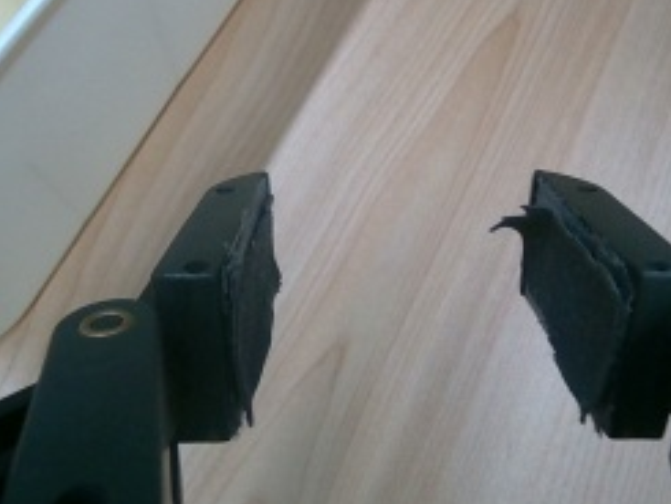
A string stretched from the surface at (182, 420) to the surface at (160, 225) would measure 12 centimeters.
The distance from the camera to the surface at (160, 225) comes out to 20 centimeters.
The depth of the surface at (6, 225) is 16 centimeters.
